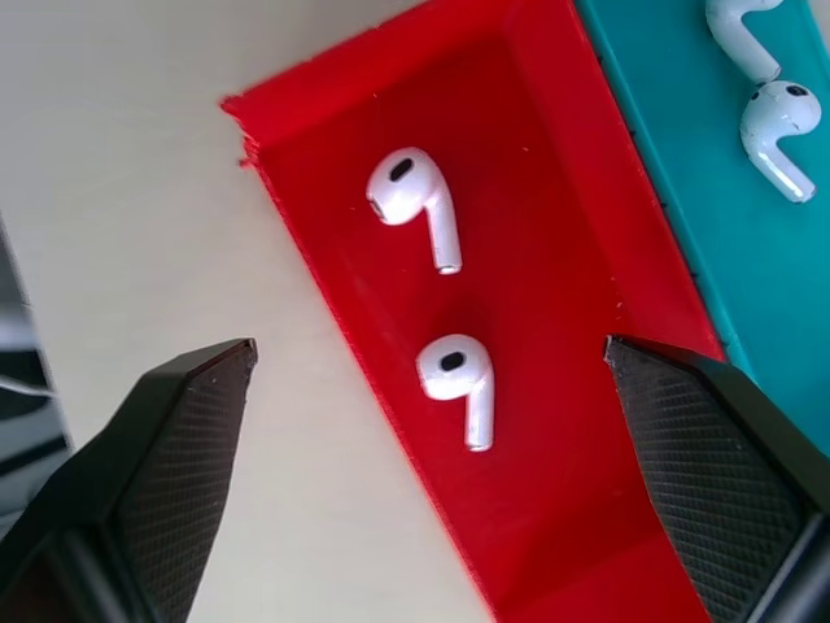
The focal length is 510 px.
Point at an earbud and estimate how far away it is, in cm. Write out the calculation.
Pixel: (407, 184)
Edges: (387, 157), (456, 272)
Span in the image = sqrt((456 - 387)^2 + (272 - 157)^2) = 134 px
Physical span: about 3.8 cm
Distance from the camera = focal length * physical span / span in the image = 510 * 3.8 / 134 = 14.5 cm
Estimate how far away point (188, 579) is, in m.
0.07
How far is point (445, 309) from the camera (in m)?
0.15
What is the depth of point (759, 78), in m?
0.14
